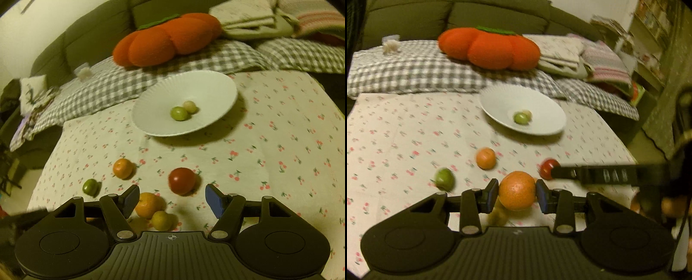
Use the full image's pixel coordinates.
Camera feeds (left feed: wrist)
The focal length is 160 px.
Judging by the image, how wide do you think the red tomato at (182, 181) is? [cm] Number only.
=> 3.8
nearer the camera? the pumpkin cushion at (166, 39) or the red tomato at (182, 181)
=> red tomato
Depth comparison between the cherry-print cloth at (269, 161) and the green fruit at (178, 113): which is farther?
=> green fruit
